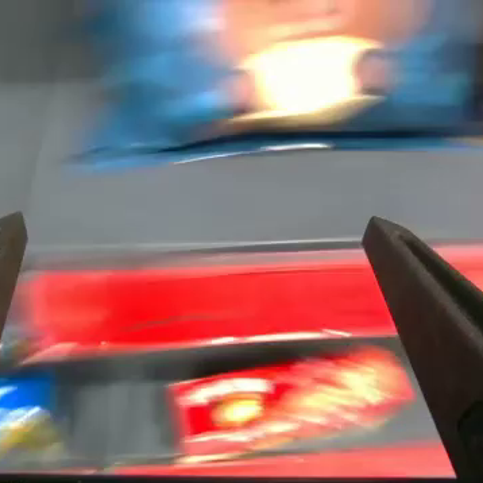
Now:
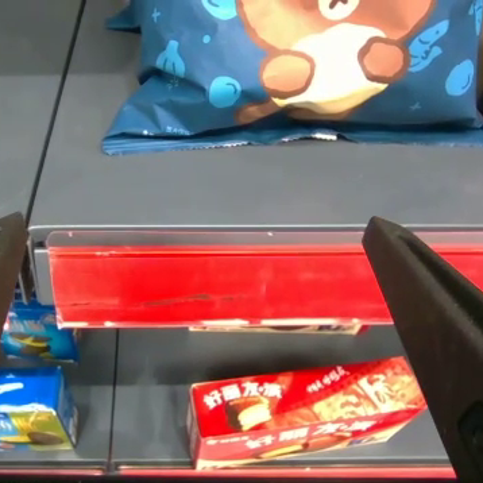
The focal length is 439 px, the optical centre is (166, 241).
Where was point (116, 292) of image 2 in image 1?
[110, 314]
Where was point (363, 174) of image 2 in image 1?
[353, 184]
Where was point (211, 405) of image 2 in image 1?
[200, 401]
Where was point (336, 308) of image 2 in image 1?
[328, 320]
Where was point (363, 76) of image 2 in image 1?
[352, 88]
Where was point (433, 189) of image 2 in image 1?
[422, 198]
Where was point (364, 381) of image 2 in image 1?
[353, 375]
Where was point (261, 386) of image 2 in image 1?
[250, 382]
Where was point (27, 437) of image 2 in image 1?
[21, 441]
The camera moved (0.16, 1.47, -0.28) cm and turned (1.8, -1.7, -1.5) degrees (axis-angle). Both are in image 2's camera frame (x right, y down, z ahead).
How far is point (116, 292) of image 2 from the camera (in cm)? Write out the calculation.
Match in image 1: (110, 314)
Lens distortion: small
Without the rotation = (110, 314) rotated by (-1.8, 1.7, 1.5) degrees = (121, 327)
Shift in y = 327 − 292 = 35 px
Pixels from centre = 327 − 241 = 86 px
Depth = (focal length × move down − pixels from centre × move ahead) / shift = (439 × 1.47 − 86 × (-0.28)) / 35 = (645.33 − (-24.08)) / 35 = 669.41 / 35 = 19.1 cm
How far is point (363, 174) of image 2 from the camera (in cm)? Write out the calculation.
Match in image 1: (353, 184)
Lens distortion: small
Without the rotation = (353, 184) rotated by (-1.8, 1.7, 1.5) degrees = (369, 202)
Shift in y = 202 − 174 = 28 px
Pixels from centre = 202 − 241 = -39 px
Depth = (focal length × move down − pixels from centre × move ahead) / shift = (439 × 1.47 − (-39) × (-0.28)) / 28 = (645.33 − 10.92) / 28 = 634.41 / 28 = 22.7 cm
